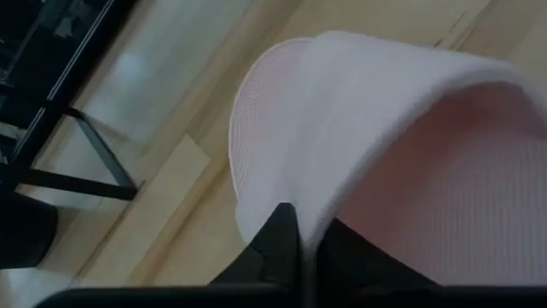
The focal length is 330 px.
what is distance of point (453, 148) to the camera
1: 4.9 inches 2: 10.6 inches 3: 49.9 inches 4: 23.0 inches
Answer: 1: 4.9 inches
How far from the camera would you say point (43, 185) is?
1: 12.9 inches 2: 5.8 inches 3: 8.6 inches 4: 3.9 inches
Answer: 3: 8.6 inches
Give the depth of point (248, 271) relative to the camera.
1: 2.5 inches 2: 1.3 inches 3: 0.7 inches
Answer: 1: 2.5 inches
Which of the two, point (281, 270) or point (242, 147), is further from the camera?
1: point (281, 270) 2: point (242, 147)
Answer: 2: point (242, 147)
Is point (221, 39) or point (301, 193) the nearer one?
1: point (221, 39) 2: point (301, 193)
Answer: 2: point (301, 193)
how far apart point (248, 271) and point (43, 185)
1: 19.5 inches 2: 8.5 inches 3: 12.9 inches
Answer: 2: 8.5 inches
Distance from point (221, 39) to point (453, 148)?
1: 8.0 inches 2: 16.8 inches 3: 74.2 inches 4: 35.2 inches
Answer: 1: 8.0 inches
